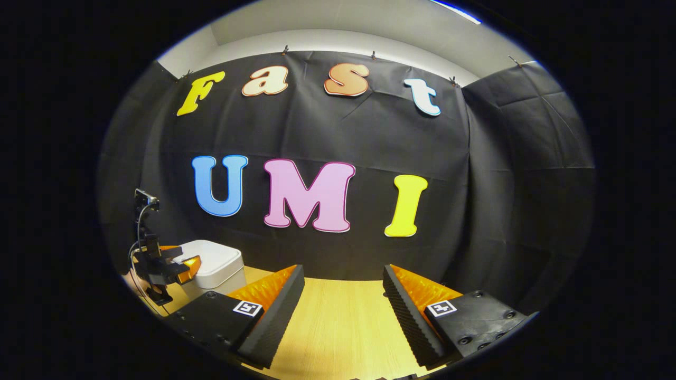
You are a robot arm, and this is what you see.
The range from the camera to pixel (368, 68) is 22.9in.
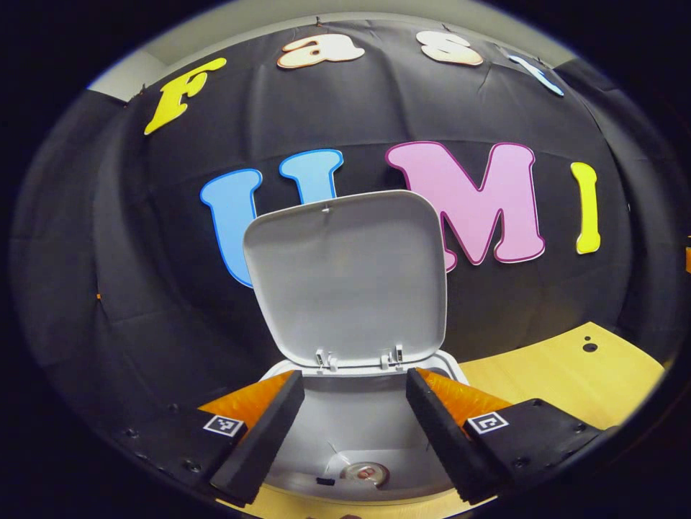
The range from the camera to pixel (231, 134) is 16.1in.
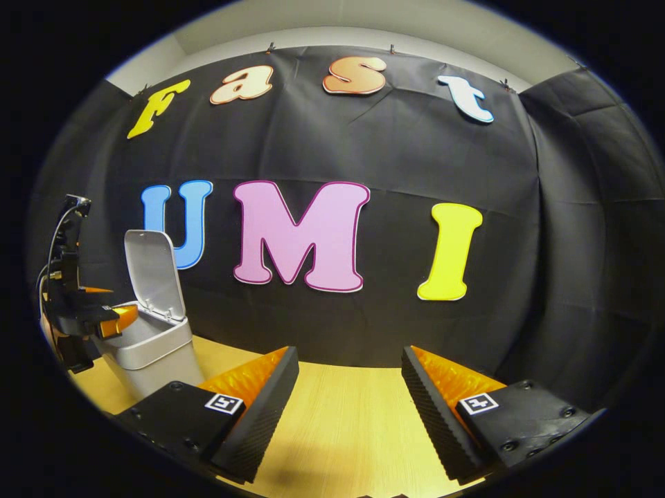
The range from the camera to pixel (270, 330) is 24.0in.
